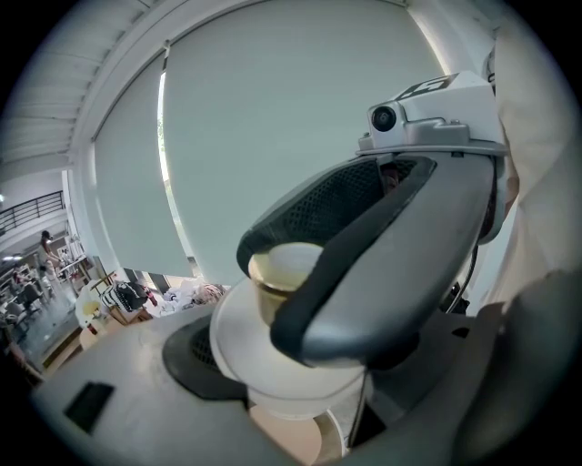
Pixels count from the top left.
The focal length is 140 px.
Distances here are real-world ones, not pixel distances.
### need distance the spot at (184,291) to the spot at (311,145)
around 1179 mm

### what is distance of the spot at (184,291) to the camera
around 768 mm

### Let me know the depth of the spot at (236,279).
around 808 mm

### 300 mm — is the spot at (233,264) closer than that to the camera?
no

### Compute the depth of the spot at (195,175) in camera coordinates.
around 620 mm

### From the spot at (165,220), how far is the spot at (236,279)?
around 640 mm

